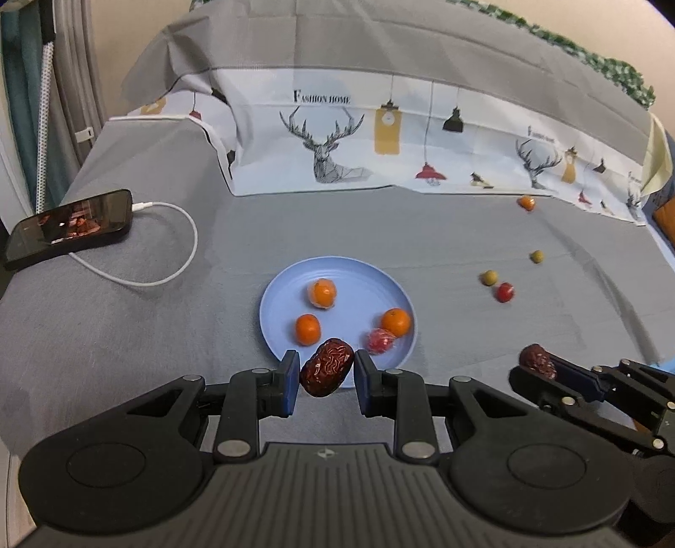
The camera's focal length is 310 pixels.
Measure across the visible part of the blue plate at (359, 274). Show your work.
Real size ≈ 20.0 cm
Edge pixels: (259, 303), (415, 318)
Size in the image = √((415 - 259)² + (318 - 303)²) = 157 px
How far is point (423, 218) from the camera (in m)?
0.574
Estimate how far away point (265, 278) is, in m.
0.435
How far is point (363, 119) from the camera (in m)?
0.636
